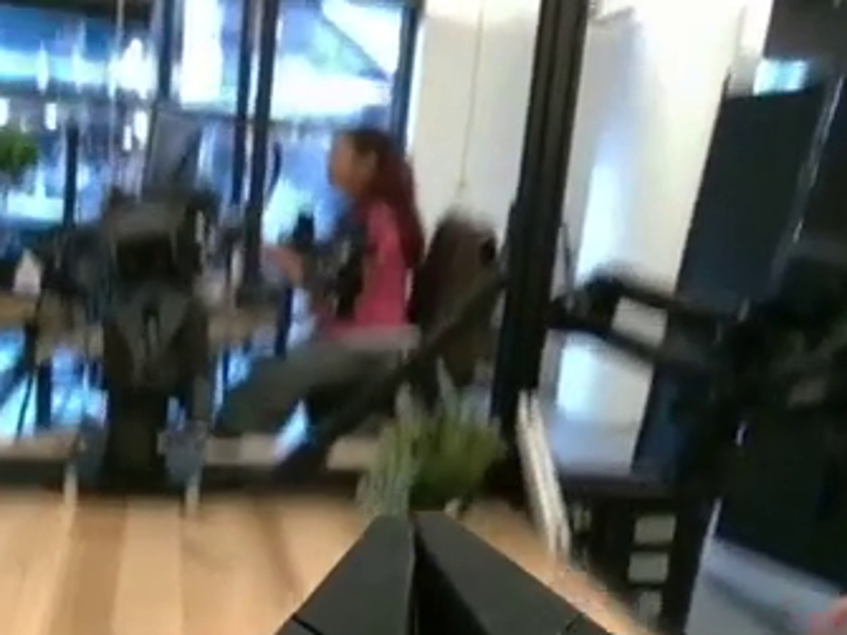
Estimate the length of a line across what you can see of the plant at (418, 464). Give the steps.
Real size ≈ 12.6 cm
Edge pixels: (372, 511), (474, 409)
Size in the image = √((474 - 372)² + (511 - 409)²) = 144 px
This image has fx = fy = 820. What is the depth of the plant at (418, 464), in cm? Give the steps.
Depth = focal length × real size / size in the image = 820 × 12.6 / 144 = 71.8 cm
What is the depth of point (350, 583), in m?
0.082
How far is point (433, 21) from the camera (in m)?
4.008
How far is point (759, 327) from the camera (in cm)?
82.5
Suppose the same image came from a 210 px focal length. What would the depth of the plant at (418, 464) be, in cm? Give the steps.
Depth = focal length × real size / size in the image = 210 × 12.6 / 144 = 18.4 cm
